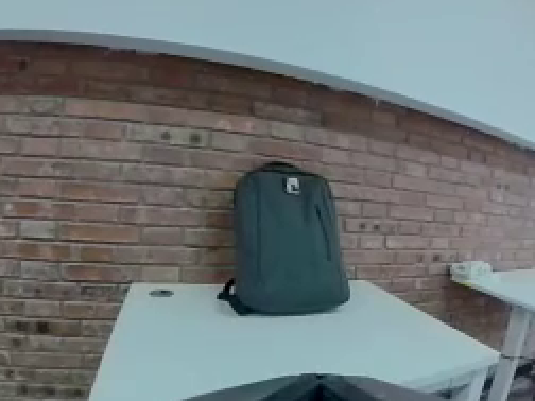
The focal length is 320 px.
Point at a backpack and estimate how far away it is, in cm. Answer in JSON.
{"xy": [289, 262], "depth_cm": 76.3}
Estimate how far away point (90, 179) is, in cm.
78.6
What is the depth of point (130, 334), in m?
0.58
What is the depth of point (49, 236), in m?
0.76
